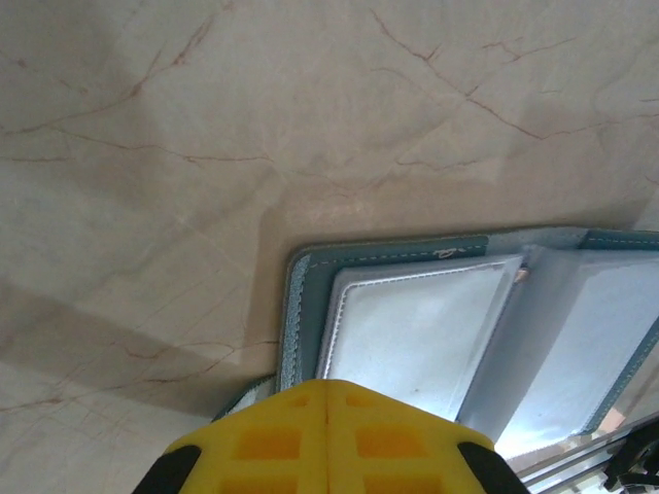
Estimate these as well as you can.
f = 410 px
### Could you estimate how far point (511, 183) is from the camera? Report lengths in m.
0.111 m

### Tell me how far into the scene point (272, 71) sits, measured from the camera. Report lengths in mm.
72 mm

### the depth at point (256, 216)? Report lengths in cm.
8.6 cm

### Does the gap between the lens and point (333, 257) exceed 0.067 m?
yep

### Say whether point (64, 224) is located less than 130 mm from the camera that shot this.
yep

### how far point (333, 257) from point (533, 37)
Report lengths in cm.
6.7 cm

